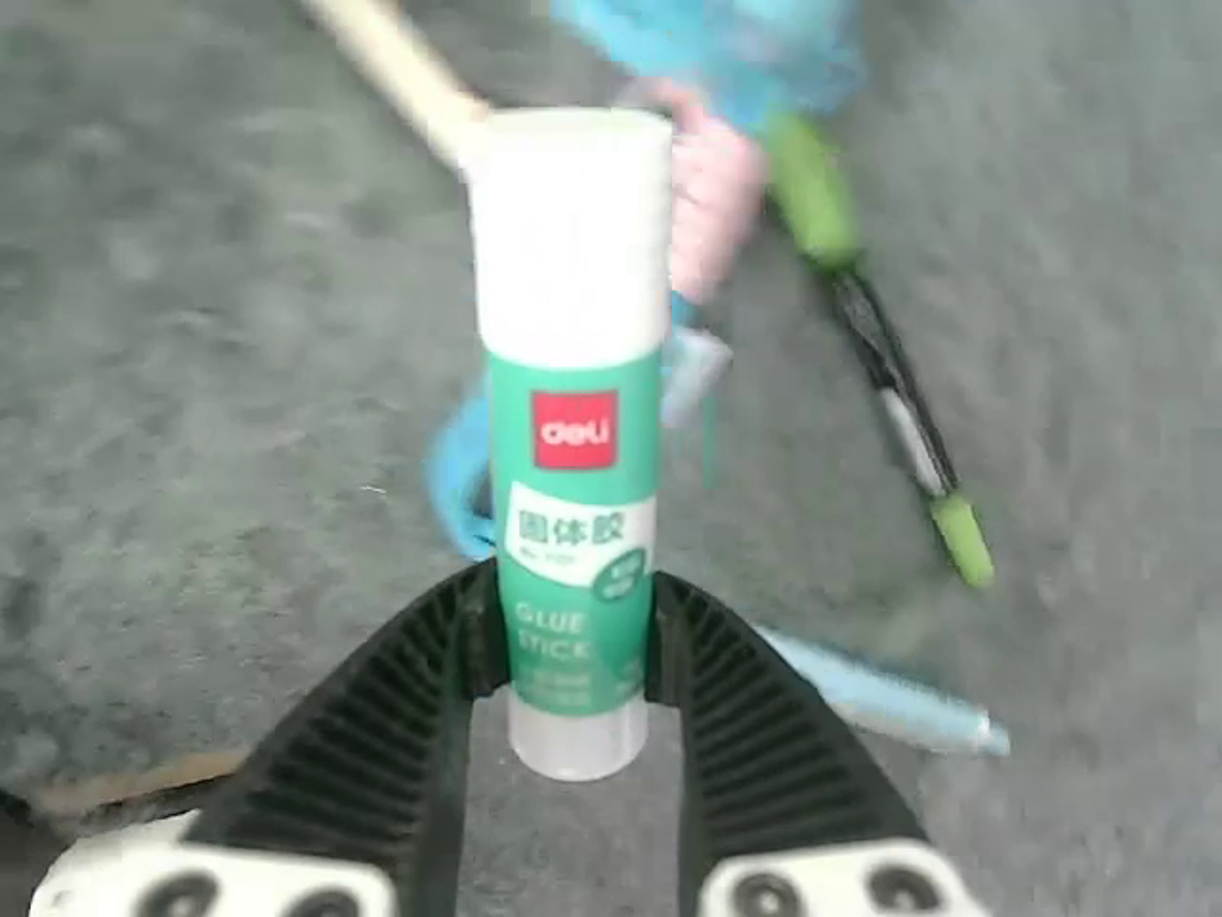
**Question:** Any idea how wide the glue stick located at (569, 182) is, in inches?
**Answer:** 0.8 in

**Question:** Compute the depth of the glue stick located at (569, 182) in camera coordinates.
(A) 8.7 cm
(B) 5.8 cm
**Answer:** A

